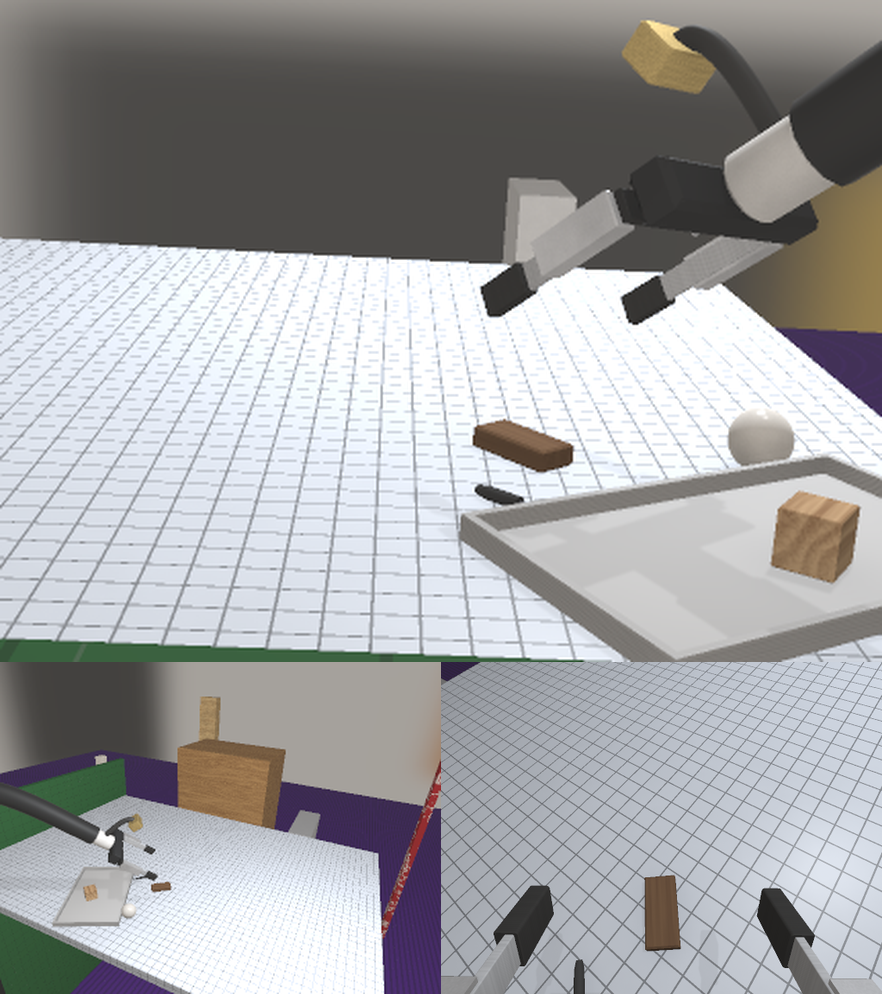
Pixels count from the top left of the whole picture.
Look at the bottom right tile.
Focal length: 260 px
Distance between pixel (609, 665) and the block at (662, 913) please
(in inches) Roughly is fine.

Approximately 17 in.

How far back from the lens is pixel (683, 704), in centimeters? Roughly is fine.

About 38 cm from the camera.

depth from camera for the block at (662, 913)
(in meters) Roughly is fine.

I'd estimate 0.21 m.

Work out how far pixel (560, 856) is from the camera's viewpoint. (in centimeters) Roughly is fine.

About 27 cm from the camera.

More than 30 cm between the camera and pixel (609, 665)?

Yep.

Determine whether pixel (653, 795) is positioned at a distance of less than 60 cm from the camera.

Yep.

